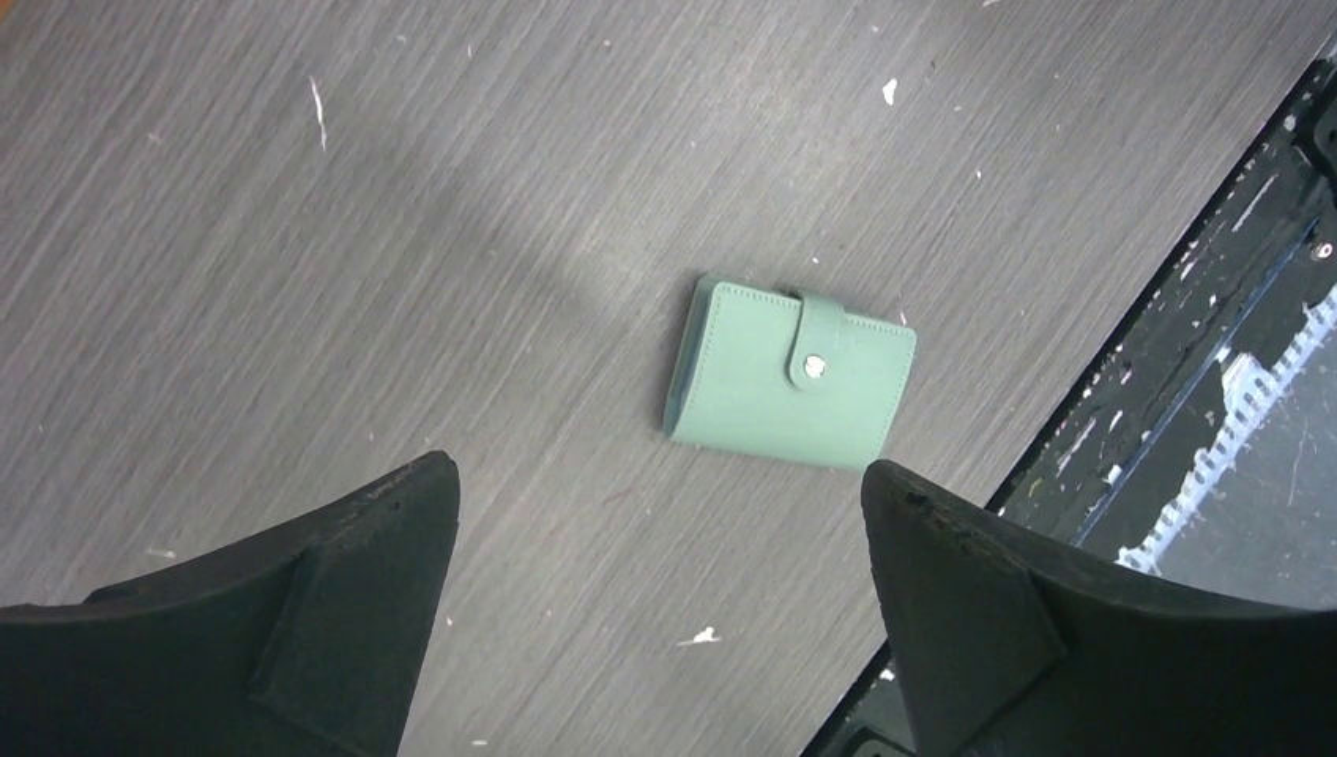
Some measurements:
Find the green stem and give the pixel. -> I don't see any green stem in this image.
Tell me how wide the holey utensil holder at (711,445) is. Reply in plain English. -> I can't tell, because I don't see any holey utensil holder.
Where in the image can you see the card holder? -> (787,376)
